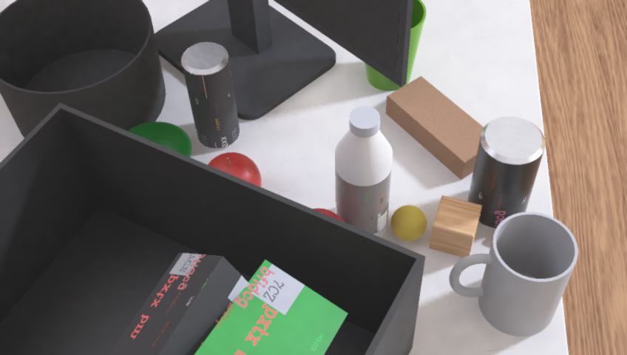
Please report the distance between the lens and the ball at column 408, row 222.
=> 0.876 m
Please report the distance between the lens and the bottle at column 364, row 173.
=> 0.807 m
Please report the distance between the lens and the point at column 339, row 290.
=> 0.800 m
Please report the distance between the lens and the cube at column 455, row 226.
=> 0.861 m
Please report the distance between the lens and the mug at column 529, row 257.
=> 0.846 m
Please report the distance between the lens and the point at column 231, row 0.
=> 1.054 m
Do you think the point at column 53, row 10 or the point at column 480, row 248 is closer to the camera?
=> the point at column 480, row 248
